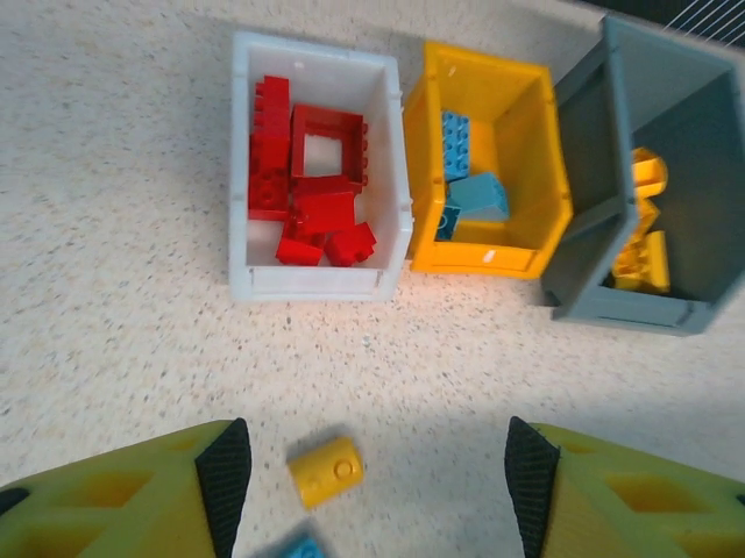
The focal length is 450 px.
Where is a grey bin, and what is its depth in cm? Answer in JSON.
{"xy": [617, 307], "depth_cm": 37.9}
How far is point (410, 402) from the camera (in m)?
0.362
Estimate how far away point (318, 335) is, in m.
0.353
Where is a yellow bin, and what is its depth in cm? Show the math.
Location: (477, 259)
Edges: (484, 55), (492, 274)
Apparent size = √((492 - 484)² + (274 - 55)²) = 219 px
Physical size ≈ 18.2 cm
Depth = focal length · physical size / apparent size = 450 · 18.2 / 219 = 37.4 cm
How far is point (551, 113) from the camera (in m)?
0.381
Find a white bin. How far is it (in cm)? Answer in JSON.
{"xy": [316, 283], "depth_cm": 32.4}
